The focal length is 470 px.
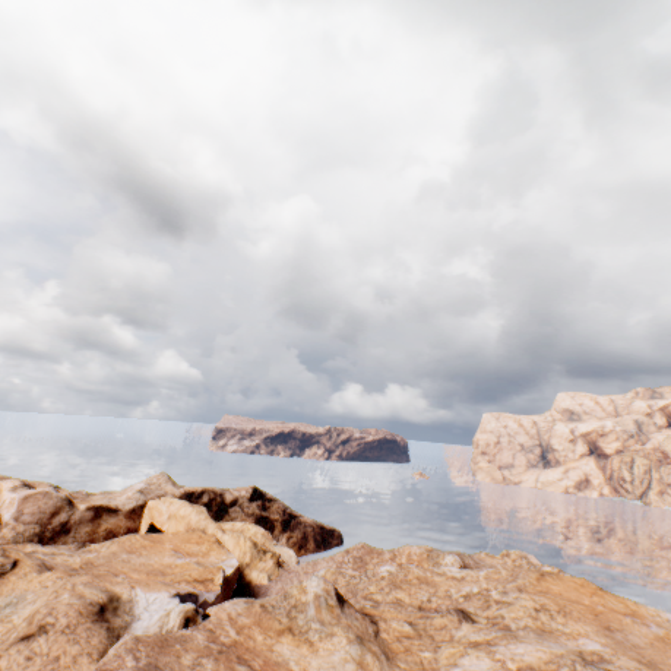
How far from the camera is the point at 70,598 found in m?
23.8

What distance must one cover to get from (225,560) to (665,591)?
69973mm

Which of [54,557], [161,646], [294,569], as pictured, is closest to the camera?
[161,646]

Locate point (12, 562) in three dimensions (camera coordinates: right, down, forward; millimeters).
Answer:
(-21889, 15360, 30514)

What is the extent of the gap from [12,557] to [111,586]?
430 inches

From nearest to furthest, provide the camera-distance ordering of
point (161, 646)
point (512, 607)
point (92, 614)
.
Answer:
point (161, 646) → point (92, 614) → point (512, 607)

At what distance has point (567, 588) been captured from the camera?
3392 cm

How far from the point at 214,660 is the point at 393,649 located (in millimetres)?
10374

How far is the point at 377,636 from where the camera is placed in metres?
26.8

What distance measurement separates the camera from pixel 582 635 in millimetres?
28171

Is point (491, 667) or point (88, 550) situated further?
point (88, 550)

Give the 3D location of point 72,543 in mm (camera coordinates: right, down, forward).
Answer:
(-29334, 23095, 50520)

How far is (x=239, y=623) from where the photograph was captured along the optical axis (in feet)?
82.2

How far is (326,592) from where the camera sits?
2716cm

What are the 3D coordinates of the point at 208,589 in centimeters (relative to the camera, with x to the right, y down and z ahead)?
(-945, 1846, 3412)

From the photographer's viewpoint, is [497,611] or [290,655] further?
[497,611]

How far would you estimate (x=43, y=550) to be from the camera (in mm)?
39574

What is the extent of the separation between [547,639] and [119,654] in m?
22.4

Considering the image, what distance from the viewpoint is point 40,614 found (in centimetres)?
2307

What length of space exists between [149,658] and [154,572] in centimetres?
2060

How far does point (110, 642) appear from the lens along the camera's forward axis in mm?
22252

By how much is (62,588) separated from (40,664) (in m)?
5.40
